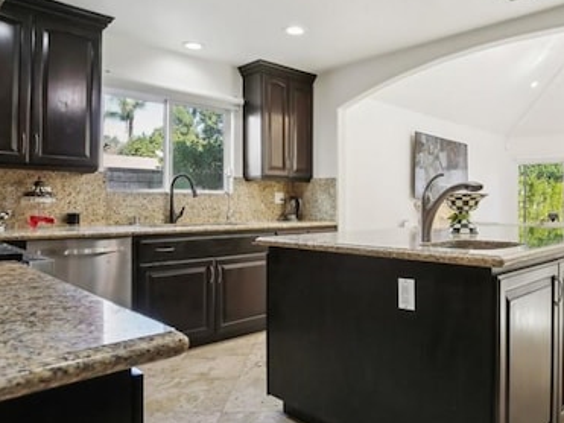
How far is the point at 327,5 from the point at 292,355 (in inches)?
91.2

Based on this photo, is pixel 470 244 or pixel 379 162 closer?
pixel 470 244

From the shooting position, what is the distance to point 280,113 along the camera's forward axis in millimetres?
4573

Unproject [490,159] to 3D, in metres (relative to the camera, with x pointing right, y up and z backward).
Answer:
(3.62, 0.91, -7.50)

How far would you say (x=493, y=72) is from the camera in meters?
5.62

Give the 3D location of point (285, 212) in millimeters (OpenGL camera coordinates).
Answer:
(53, -5, -4916)

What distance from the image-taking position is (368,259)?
1.93m

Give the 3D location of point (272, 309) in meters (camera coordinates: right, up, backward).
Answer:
(-0.04, -0.51, -2.40)

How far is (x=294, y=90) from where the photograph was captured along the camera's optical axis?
4.68 m

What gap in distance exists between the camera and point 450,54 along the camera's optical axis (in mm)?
3616

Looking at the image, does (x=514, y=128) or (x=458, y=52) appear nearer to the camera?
(x=458, y=52)

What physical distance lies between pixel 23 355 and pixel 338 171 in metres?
4.10

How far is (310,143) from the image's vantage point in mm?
4802

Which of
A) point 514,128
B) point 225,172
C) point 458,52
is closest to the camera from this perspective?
point 458,52

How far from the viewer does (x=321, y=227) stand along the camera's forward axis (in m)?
4.40

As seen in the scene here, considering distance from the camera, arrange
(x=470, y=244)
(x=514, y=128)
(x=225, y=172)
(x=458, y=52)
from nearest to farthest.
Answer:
(x=470, y=244), (x=458, y=52), (x=225, y=172), (x=514, y=128)

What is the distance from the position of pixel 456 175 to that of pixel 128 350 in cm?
634

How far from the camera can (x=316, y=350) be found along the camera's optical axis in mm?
2176

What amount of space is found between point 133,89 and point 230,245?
5.18ft

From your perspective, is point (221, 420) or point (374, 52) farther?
point (374, 52)

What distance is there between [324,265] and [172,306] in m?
1.72

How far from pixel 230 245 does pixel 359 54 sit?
2.10 metres

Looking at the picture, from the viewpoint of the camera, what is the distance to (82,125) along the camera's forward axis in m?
3.42
